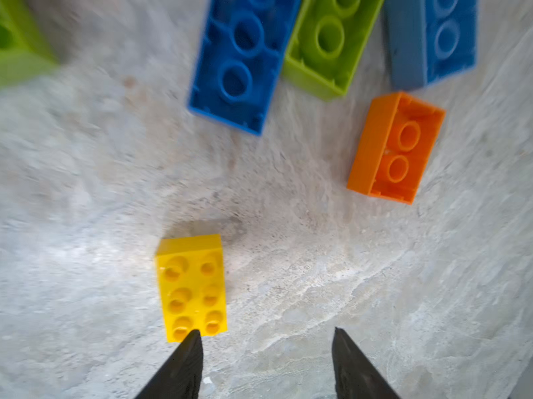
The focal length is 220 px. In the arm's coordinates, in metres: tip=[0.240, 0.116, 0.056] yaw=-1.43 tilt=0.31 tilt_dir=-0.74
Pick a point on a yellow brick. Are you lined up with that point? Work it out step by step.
Yellow brick: pixel (191, 287)
Where the gripper would land: (247, 276)
Offset right in the picture ≈ -0.031 m
Offset up in the picture ≈ 0.010 m (as if seen from straight overhead; perspective puts the point's pixel below the landing spot)
Picture right, in the arm's axes = (cos(yaw), sin(yaw)) = (cos(-1.43), sin(-1.43)) = (0.140, -0.990)
Picture up, in the arm's axes = (-sin(yaw), cos(yaw)) = (0.990, 0.140)
Move = offset right × picture right + offset up × picture up = -0.031 × (0.140, -0.990) + 0.010 × (0.990, 0.140) = (0.006, 0.032) m
Target = tip + move = (0.240, 0.116) + (0.006, 0.032) = (0.246, 0.148) m
Length of the move = √(0.006² + 0.032²) = 0.033 m
Lined up (within 0.02 m)? 0.033 ≥ 0.02, so no
